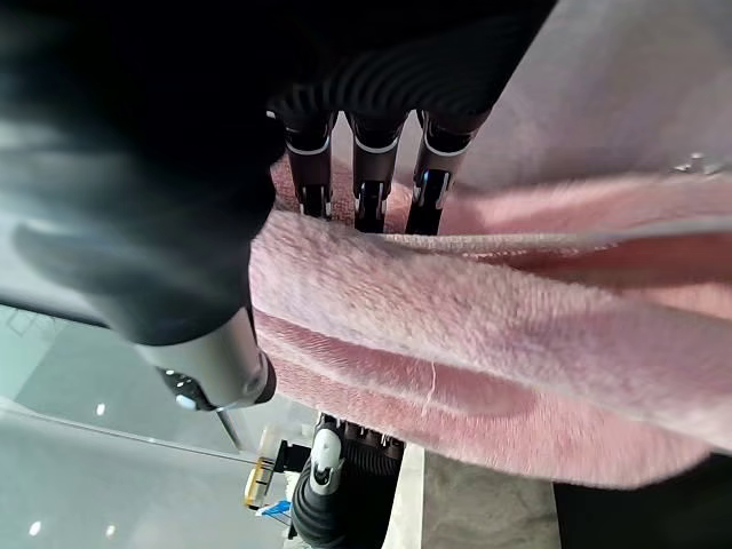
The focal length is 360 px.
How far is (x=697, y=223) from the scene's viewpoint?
14.6cm

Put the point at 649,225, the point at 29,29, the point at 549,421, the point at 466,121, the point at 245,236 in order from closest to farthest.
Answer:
1. the point at 29,29
2. the point at 245,236
3. the point at 466,121
4. the point at 649,225
5. the point at 549,421

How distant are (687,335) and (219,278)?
144 millimetres

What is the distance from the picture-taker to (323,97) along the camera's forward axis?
0.08m

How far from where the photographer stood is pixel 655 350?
116mm

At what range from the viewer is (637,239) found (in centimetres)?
15.3

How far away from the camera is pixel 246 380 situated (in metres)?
0.12

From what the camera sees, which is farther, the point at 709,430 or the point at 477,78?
the point at 709,430

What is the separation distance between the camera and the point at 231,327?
9.9 centimetres

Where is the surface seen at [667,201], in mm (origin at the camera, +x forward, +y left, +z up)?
(163, -146, 41)

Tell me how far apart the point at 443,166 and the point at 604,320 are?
2.88 inches

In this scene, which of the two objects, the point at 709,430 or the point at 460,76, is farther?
the point at 709,430

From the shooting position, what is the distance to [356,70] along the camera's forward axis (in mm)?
76

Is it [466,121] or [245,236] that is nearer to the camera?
[245,236]

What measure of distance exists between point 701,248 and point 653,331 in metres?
0.06

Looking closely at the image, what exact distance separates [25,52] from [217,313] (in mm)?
59

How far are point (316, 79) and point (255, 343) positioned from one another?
0.247 feet

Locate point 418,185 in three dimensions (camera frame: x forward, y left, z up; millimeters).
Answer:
(127, -25, 37)

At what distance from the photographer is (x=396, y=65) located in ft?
0.25

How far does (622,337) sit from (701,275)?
0.06m

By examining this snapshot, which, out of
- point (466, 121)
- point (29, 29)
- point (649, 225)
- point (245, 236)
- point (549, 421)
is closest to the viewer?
point (29, 29)

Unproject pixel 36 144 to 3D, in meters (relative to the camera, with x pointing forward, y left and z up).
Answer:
(0.050, 0.043, 0.020)

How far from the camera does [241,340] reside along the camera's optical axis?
105 mm
